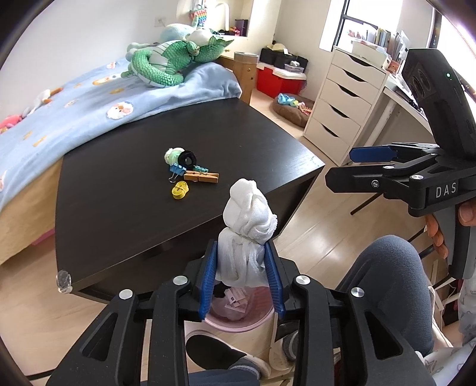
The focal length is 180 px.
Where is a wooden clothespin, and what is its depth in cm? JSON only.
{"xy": [190, 175], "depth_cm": 30.6}
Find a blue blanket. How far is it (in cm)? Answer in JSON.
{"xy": [100, 101], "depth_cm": 46.6}
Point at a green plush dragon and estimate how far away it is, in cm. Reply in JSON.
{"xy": [157, 64], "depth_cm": 43.3}
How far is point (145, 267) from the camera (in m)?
0.303
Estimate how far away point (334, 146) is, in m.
1.007
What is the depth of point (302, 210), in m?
0.795
